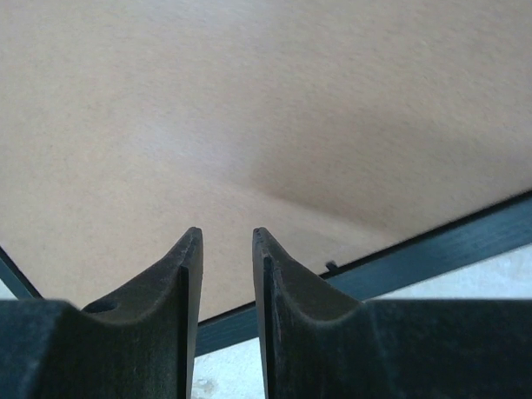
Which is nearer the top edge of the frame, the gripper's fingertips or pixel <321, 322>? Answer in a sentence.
The gripper's fingertips are closer to the top edge than pixel <321, 322>.
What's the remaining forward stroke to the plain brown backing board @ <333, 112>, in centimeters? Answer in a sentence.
The fingertips would draw even with the plain brown backing board @ <333, 112> after a forward move of 5.3 cm.
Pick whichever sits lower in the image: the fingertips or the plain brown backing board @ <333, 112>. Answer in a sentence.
In the image, the fingertips appear lower than the plain brown backing board @ <333, 112>.
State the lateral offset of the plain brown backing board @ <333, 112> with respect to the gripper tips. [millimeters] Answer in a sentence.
The lateral shift required before the jaws line up with the plain brown backing board @ <333, 112> is 47 mm right.
